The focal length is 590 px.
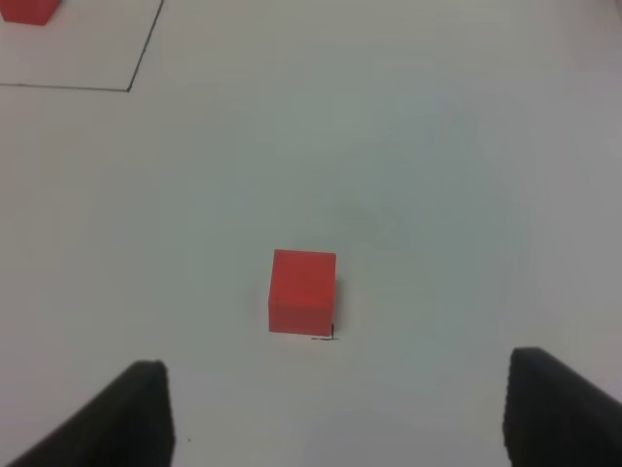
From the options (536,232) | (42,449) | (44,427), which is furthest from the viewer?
(536,232)

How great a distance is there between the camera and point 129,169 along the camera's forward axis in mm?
465

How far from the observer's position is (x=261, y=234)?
0.435 metres

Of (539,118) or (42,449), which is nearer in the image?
(42,449)

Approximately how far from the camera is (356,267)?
423 mm

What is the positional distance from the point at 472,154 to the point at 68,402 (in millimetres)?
354

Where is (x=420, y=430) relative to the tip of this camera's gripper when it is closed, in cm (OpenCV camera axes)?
(6.1, 8.6, 23.3)

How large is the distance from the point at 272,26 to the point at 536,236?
321 millimetres

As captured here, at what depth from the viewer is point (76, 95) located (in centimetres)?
51.1

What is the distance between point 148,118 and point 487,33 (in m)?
0.343

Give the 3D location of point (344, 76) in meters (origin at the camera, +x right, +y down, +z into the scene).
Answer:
(0.029, -0.145, 0.546)

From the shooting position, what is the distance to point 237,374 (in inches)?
14.50

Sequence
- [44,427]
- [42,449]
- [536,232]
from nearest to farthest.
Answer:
1. [42,449]
2. [44,427]
3. [536,232]

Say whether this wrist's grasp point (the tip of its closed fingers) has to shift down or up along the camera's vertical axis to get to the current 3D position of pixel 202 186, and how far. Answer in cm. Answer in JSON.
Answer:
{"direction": "up", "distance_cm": 6.7}

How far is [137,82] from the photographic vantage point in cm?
52.5

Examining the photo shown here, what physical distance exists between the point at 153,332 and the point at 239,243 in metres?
0.088

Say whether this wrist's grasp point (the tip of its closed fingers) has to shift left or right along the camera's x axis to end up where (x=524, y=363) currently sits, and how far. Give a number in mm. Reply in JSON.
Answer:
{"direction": "right", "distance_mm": 36}

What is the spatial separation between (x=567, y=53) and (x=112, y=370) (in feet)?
1.655

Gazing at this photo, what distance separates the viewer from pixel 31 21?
0.555 m

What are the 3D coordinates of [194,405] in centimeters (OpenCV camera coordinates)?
(-7.0, 10.2, 35.5)

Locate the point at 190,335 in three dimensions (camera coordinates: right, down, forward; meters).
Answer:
(-0.079, 0.065, 0.383)

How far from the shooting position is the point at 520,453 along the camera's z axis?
113 mm

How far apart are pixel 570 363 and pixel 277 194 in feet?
0.777

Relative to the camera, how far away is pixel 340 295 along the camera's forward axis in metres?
0.408

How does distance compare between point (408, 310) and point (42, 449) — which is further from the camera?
point (408, 310)

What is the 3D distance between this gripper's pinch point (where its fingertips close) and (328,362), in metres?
0.262
